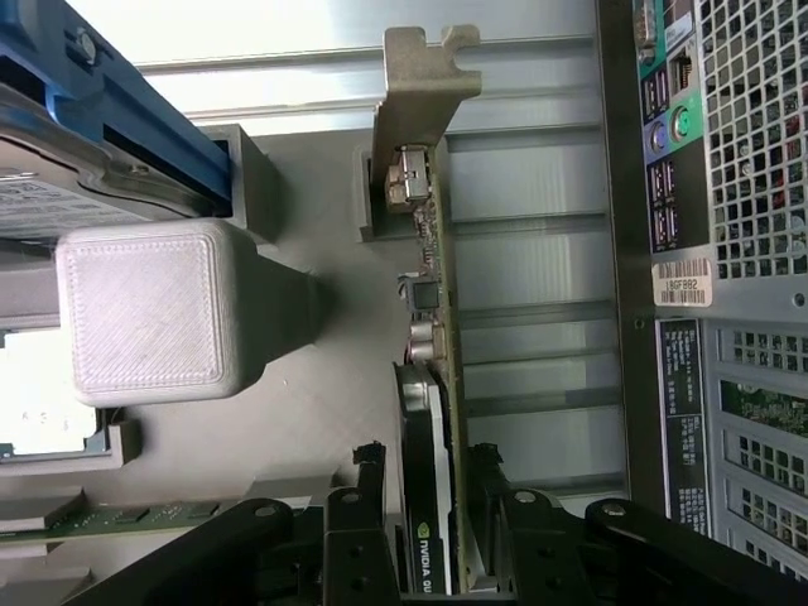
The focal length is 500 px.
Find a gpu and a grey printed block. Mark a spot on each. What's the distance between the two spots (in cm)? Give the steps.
Gpu: at (436, 380), depth ≈ 14.6 cm
Grey printed block: at (153, 311), depth ≈ 7.5 cm
Gap in the image plane ≈ 5.2 cm
Depth gap = 14.6 - 7.5 = 7.1 cm
Total distance = sqrt(gap in the image plane^2 + depth gap^2) = sqrt(5.2^2 + 7.1^2) = 8.8 cm
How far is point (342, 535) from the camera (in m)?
0.087
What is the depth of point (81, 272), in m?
0.075
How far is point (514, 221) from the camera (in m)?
0.223
